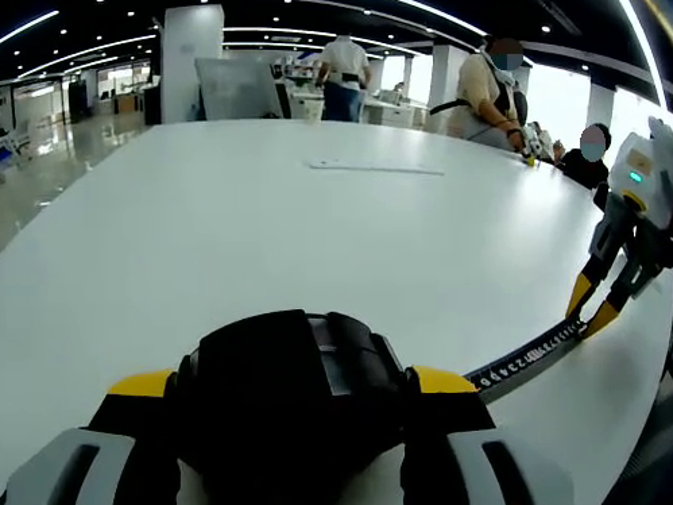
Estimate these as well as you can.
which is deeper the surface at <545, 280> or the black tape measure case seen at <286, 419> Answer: the surface at <545, 280>
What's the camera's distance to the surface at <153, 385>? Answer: 7.7 cm
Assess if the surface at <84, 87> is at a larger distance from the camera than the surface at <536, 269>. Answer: yep
